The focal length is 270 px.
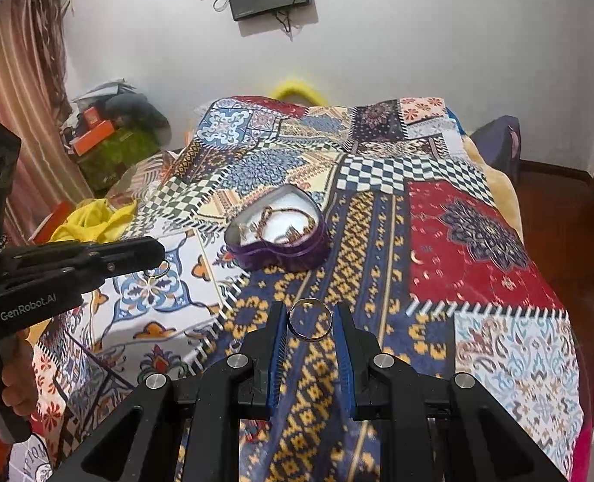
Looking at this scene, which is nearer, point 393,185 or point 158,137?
point 393,185

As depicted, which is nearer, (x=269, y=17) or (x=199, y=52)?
(x=269, y=17)

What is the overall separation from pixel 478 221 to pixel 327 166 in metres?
0.21

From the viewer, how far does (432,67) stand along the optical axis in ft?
3.29

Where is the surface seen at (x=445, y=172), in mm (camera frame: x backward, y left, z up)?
(-348, -223, 105)

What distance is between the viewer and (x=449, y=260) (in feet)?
0.66

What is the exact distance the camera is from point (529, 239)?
891mm

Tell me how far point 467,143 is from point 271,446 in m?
0.66

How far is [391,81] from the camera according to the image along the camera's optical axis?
3.701 feet

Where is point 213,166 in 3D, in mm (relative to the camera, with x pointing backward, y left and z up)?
(-556, 186, 165)

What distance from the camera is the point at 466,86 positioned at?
1009mm

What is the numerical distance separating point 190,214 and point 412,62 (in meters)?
1.31

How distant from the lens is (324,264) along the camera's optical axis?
0.24 meters

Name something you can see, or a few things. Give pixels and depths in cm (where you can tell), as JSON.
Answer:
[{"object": "small ring", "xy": [158, 270]}, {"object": "patchwork quilt", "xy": [465, 235], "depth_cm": 21.7}]

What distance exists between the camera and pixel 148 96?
1.42 meters

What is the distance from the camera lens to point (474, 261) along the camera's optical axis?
193mm

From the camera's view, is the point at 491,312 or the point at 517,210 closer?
the point at 491,312

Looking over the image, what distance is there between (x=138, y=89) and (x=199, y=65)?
53.1 centimetres
